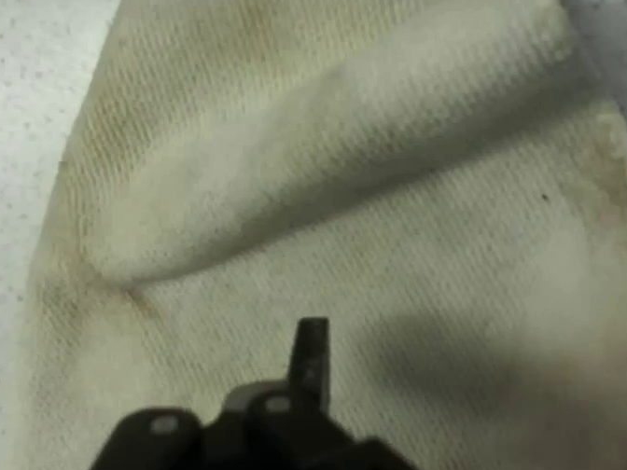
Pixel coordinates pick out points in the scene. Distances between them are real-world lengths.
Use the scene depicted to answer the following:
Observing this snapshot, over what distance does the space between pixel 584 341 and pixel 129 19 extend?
14.1cm

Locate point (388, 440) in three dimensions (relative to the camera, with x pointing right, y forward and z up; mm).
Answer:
(20, 182, -56)

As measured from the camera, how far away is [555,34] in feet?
0.411

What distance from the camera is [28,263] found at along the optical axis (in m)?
0.224

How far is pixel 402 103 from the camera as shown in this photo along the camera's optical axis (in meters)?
0.141

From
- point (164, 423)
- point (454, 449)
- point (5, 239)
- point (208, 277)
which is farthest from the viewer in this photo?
point (5, 239)

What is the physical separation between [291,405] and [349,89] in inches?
2.67

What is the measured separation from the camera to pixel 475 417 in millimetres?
176

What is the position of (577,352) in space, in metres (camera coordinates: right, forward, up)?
(0.064, 0.161, -0.028)

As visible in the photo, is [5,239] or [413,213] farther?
[5,239]

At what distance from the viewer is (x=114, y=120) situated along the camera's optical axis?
19.2cm

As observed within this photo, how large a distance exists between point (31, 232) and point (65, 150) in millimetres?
38

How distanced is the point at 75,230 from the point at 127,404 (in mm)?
55

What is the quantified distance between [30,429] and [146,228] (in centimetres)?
8.3

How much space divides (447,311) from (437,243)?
1.8 centimetres

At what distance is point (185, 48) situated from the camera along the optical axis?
18.2 cm

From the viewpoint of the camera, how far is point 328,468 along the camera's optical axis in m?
0.093

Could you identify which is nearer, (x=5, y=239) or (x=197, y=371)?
(x=197, y=371)

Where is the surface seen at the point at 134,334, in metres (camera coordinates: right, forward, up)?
(-0.053, 0.206, -0.030)

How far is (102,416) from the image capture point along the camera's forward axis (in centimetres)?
21.4

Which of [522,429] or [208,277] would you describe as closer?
[522,429]

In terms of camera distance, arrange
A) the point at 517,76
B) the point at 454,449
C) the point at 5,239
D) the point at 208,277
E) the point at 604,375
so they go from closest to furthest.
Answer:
the point at 517,76
the point at 604,375
the point at 454,449
the point at 208,277
the point at 5,239

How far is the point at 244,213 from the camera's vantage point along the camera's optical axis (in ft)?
0.553
